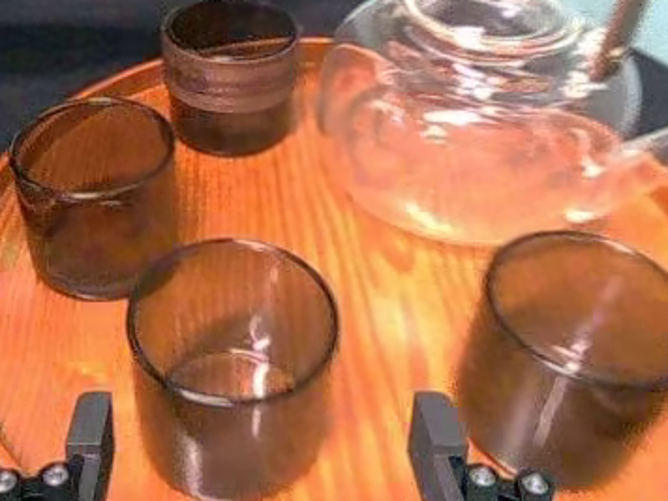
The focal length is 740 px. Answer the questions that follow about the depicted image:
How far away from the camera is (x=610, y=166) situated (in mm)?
310

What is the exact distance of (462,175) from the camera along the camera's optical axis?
0.314 meters

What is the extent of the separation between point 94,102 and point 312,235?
115 mm

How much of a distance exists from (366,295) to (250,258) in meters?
0.081

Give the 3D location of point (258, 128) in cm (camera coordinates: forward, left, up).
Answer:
(37.2, 3.9, 6.2)

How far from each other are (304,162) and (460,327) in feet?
0.407

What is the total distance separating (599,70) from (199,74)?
0.174 meters

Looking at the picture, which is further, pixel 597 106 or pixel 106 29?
pixel 106 29

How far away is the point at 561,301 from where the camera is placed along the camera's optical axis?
287 millimetres

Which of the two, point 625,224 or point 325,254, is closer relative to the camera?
point 325,254

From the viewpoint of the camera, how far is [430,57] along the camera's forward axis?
12.23 inches

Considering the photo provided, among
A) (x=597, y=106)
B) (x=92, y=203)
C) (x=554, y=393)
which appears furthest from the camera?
(x=597, y=106)

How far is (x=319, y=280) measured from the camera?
242 mm

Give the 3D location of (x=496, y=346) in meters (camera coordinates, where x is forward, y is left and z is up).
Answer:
(0.242, -0.050, -0.029)

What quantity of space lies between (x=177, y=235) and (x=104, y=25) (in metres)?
0.239

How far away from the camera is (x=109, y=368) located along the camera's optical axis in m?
0.278

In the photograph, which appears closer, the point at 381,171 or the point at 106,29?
the point at 381,171

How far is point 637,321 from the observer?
271 millimetres

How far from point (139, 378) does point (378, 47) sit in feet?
0.611

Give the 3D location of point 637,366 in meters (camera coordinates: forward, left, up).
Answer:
(0.271, -0.102, -0.039)

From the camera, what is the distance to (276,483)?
0.243 metres

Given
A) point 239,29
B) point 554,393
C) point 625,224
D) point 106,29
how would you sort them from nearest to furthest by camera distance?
point 554,393, point 625,224, point 239,29, point 106,29

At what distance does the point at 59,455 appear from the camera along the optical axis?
24.9cm
